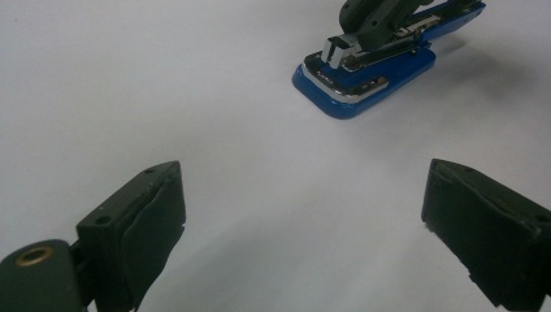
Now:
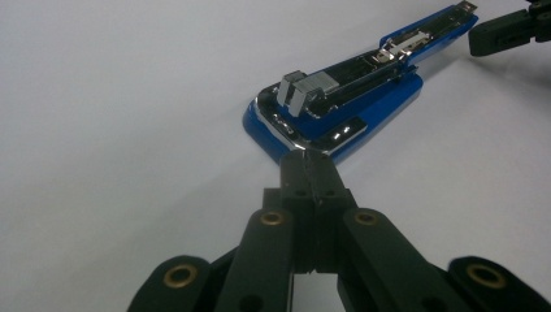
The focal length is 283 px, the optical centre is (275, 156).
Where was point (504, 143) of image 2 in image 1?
[507, 104]
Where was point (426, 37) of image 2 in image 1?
[438, 18]
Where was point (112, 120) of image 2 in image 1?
[198, 76]
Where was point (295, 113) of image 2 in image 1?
[335, 66]
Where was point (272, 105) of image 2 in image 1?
[316, 66]
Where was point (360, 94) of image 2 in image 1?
[383, 58]
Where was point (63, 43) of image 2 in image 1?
[156, 27]
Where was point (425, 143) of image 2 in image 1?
[437, 101]
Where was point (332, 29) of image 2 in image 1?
hidden
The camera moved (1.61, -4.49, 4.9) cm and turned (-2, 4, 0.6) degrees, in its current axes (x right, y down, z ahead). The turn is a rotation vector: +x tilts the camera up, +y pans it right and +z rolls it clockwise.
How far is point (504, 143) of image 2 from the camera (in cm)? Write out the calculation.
In image 1: (507, 104)
Lens distortion: small
Corrected for the turn = (507, 104) rotated by (2, -4, -0.6) degrees = (477, 94)
Shift in y = 94 - 143 = -49 px
Pixels from centre = 94 - 156 = -62 px
Depth = (focal length * move down - pixels from centre * move ahead) / shift = (283 * (-4.49) - (-62) * 4.9) / (-49) = (-1270.67 - (-303.8)) / (-49) = -966.87 / (-49) = 19.7 cm
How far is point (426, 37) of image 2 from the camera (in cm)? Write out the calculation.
In image 1: (438, 18)
Lens distortion: small
Corrected for the turn = (438, 18) rotated by (2, -4, -0.6) degrees = (414, 9)
Shift in y = 9 - 37 = -28 px
Pixels from centre = 9 - 156 = -147 px
Depth = (focal length * move down - pixels from centre * move ahead) / shift = (283 * (-4.49) - (-147) * 4.9) / (-28) = (-1270.67 - (-720.3)) / (-28) = -550.37 / (-28) = 19.7 cm
